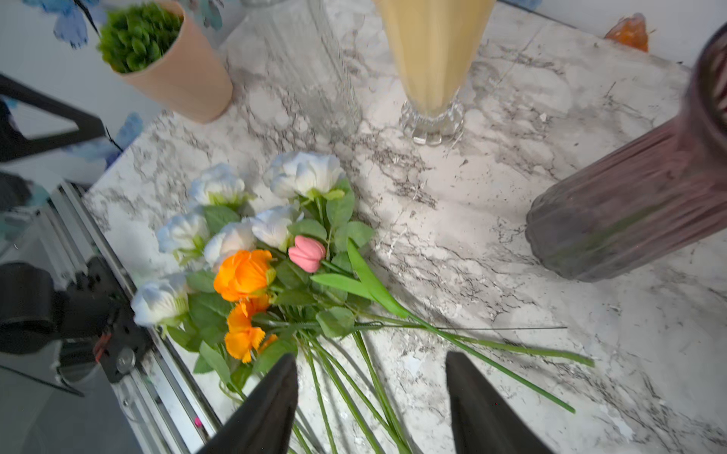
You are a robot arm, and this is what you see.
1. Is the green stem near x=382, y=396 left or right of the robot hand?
right
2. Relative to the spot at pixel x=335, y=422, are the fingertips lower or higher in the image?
higher
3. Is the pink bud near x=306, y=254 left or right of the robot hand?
left
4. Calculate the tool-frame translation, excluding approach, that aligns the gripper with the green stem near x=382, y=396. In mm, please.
right 17 mm, down 198 mm
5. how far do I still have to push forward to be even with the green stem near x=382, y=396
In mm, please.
112 mm
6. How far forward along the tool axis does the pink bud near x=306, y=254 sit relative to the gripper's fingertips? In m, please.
0.181 m
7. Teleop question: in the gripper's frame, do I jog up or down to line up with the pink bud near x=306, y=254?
down
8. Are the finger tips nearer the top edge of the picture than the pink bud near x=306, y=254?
no
